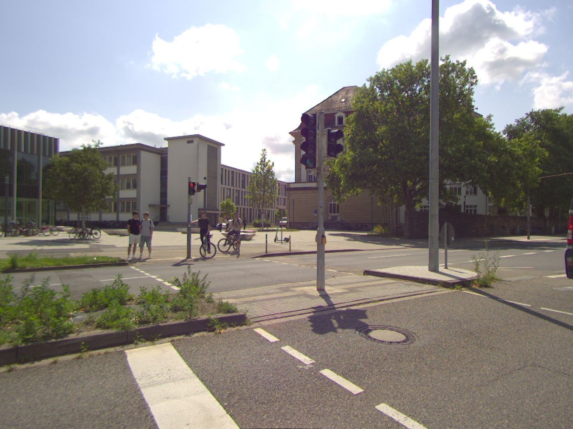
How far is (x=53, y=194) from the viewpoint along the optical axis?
2150cm

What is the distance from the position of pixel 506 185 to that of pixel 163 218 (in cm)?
4319

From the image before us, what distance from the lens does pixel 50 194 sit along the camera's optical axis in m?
21.6

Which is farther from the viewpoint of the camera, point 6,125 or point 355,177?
point 6,125

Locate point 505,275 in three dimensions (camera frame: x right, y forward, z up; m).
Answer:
(5.42, 8.77, -1.45)

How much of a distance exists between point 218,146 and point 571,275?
52.3 m

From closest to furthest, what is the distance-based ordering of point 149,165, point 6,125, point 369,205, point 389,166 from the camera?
point 389,166
point 6,125
point 369,205
point 149,165

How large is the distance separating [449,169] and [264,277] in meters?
23.7

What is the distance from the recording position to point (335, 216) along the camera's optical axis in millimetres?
50959

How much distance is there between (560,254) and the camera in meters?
6.85

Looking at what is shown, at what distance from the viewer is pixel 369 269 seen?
9.42 meters

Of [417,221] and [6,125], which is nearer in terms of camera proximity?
[417,221]

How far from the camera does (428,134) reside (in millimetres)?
9317

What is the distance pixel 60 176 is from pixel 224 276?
55.6ft

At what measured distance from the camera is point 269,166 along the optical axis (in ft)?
135

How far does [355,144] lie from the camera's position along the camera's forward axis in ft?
109

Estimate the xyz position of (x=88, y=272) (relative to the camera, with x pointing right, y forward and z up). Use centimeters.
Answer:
(-548, 969, -154)

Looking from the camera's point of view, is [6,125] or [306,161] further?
[6,125]

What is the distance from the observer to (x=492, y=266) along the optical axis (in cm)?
1073

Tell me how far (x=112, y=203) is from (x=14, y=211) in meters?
15.4

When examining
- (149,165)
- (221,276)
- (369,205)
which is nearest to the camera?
(221,276)

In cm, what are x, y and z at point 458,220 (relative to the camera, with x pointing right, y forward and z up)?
(1709, 3515, -56)

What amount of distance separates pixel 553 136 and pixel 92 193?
181 feet
